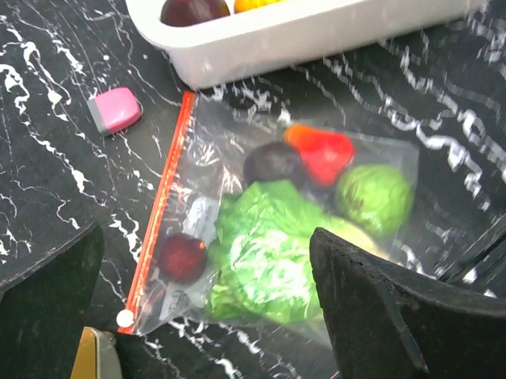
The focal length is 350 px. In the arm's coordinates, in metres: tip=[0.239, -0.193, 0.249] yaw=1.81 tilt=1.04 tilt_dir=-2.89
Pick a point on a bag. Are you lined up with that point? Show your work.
Bag: pixel (237, 257)
Where the gripper would land if lowered vertically: (212, 242)
Offset right in the image: about 0.022 m
Offset up in the image: about -0.014 m
Image right, in the arm's axes = (cos(yaw), sin(yaw)) = (cos(1.81), sin(1.81)) = (-0.237, 0.972)
Image up, in the arm's axes = (-sin(yaw), cos(yaw)) = (-0.972, -0.237)
Move = offset right * image right + offset up * image up = 0.022 * (-0.237, 0.972) + (-0.014) * (-0.972, -0.237) = (0.008, 0.025) m
New position = tip + move = (0.239, -0.193) + (0.008, 0.025) = (0.247, -0.168) m
Distance to move = sqrt(0.008^2 + 0.025^2) = 0.026 m
Lined up (within 0.02 m)? 0.026 >= 0.02, so no
